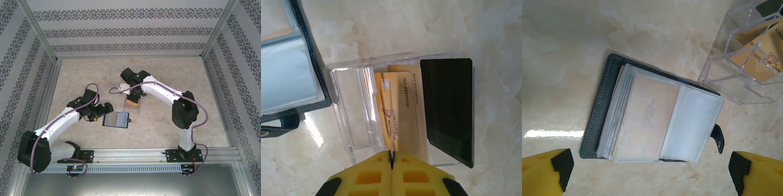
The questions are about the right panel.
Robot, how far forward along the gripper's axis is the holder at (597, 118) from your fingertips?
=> 6.0 cm
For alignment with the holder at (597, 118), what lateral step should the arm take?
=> 5.1 cm left
